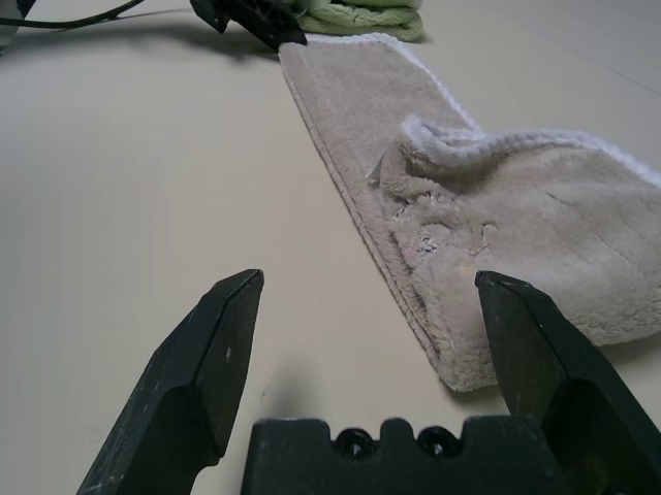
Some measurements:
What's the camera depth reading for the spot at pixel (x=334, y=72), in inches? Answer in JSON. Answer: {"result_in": 13.0}
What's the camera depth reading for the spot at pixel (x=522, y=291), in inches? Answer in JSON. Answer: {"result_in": 3.9}
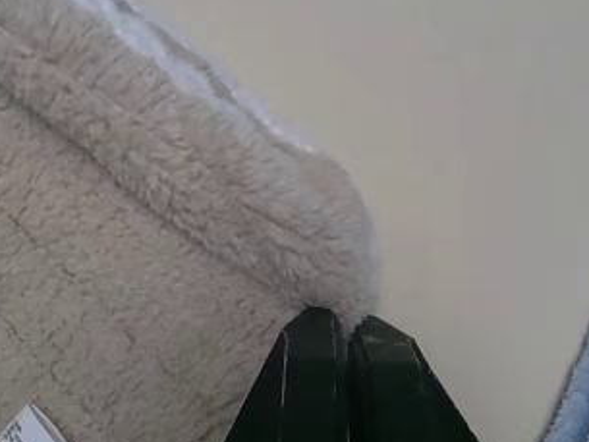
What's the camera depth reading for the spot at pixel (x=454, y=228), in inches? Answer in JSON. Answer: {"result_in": 7.2}
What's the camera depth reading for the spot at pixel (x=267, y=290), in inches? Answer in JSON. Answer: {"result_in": 5.9}
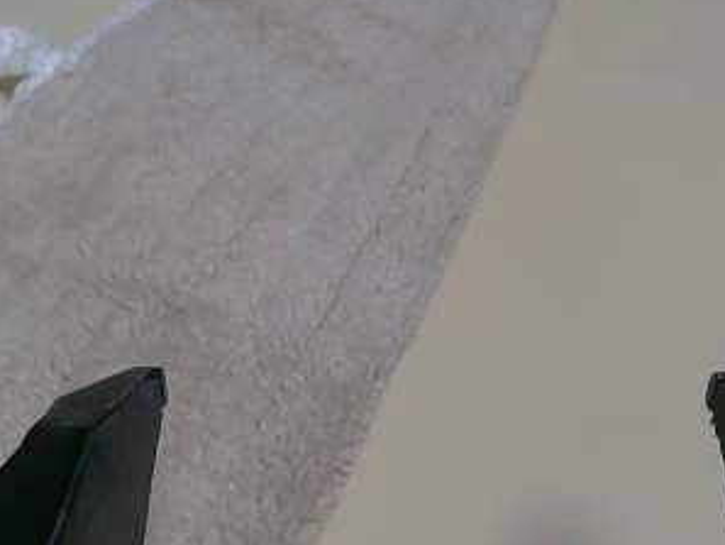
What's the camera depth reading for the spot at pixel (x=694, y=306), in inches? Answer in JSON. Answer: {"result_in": 8.6}
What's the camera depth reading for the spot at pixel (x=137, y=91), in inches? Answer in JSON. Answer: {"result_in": 10.5}
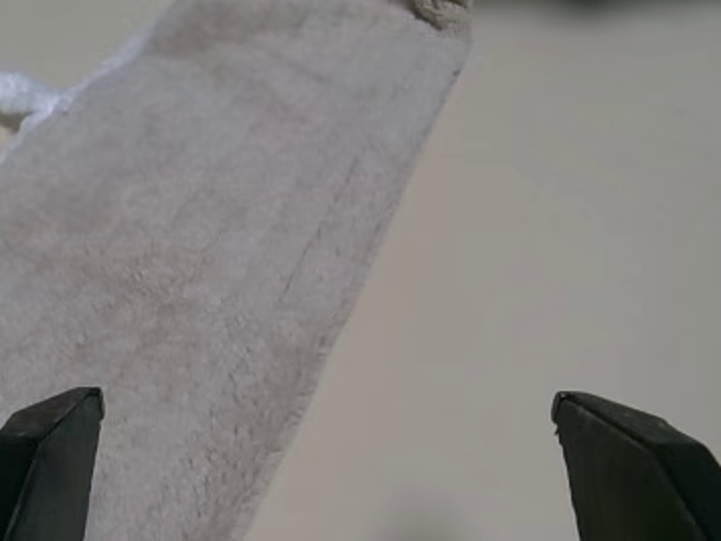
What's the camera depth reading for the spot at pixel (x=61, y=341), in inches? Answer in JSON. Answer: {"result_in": 7.7}
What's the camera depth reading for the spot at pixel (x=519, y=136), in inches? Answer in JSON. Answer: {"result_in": 11.9}
